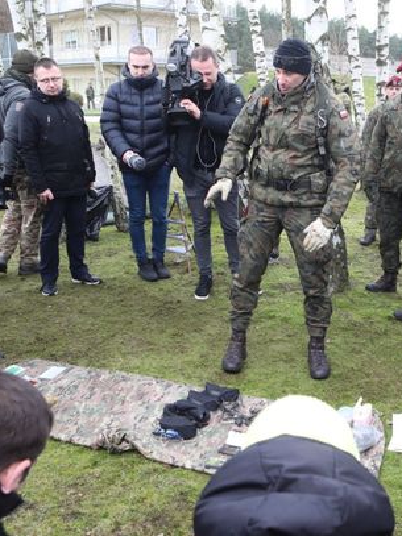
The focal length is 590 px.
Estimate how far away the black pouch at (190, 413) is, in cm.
346.7
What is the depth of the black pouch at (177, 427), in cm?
332.0
